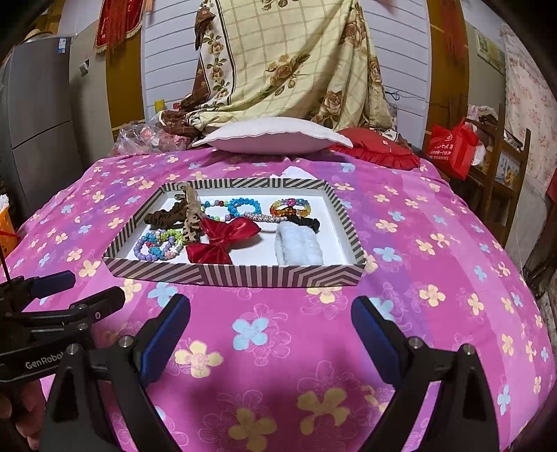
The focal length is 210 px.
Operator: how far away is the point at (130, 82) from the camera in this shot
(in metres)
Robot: About 0.878m.
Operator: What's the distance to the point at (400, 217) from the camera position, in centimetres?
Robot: About 36.0cm.
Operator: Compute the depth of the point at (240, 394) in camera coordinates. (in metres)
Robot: About 0.142m.
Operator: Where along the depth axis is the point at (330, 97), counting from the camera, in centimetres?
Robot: About 78.7cm.
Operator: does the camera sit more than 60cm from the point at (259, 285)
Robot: No.
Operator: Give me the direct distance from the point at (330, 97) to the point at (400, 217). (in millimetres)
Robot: About 735mm.
